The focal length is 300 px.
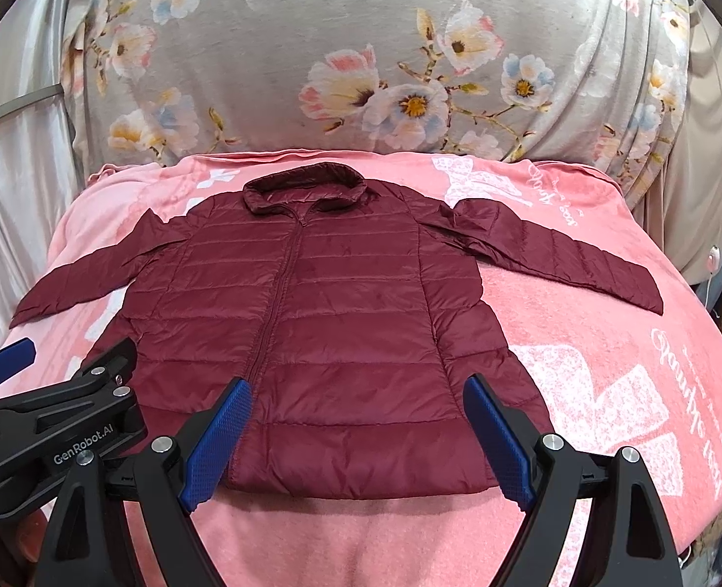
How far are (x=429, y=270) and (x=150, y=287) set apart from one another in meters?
0.395

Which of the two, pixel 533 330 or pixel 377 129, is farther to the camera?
pixel 377 129

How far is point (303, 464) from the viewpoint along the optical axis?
0.616 feet

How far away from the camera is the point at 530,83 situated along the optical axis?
540mm

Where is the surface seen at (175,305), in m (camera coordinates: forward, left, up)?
(0.335, 0.235, -0.014)

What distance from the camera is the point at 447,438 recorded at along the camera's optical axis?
205mm

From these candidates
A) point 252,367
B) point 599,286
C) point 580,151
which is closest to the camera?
point 252,367

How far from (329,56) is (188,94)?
0.344m

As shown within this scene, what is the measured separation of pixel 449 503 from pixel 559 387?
0.169m

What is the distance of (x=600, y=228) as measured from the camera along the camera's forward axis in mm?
523

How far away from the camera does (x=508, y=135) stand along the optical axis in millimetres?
663

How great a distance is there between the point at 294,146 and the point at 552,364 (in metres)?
0.706

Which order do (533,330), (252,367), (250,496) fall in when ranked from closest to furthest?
(250,496), (252,367), (533,330)

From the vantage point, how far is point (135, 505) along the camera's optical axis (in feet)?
0.533

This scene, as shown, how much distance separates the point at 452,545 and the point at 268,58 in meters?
0.799

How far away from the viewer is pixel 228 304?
1.108 ft

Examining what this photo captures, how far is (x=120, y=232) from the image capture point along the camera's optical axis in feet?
1.621

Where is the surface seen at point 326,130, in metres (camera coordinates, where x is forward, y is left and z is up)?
(0.649, 0.081, 0.387)

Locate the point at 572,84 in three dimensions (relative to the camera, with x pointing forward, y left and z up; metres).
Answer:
(0.504, -0.548, 0.547)

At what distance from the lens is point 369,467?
0.613ft

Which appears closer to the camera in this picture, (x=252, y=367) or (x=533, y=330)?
(x=252, y=367)

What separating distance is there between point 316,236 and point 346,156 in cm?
35.2
